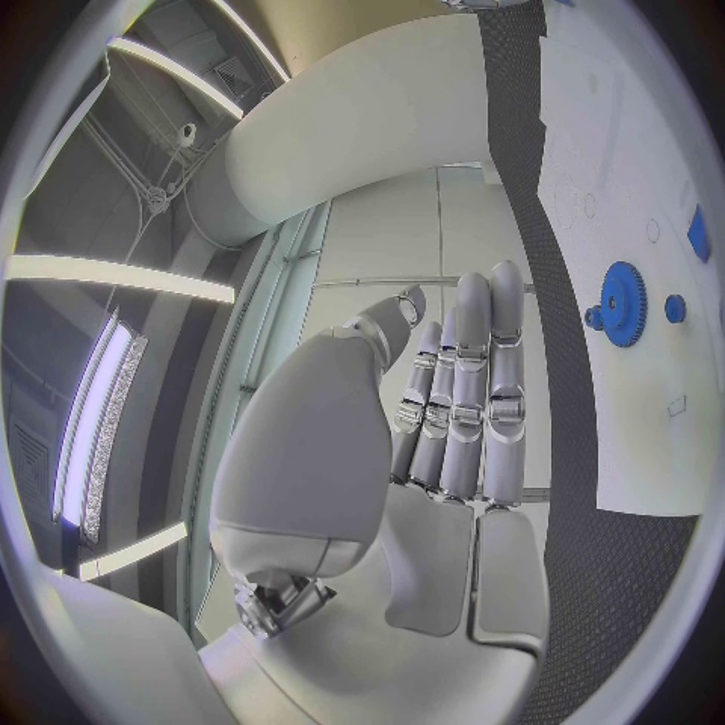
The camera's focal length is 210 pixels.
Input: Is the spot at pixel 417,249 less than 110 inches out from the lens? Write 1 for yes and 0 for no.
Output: 1
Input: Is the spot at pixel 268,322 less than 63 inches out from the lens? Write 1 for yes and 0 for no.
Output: 0
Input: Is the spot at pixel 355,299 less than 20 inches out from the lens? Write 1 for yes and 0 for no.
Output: 0
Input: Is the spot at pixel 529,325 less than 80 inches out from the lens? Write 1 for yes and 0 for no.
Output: 1
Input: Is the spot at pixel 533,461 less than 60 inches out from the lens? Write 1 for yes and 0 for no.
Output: 1
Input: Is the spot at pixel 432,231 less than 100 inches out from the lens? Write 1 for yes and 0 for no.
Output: 1
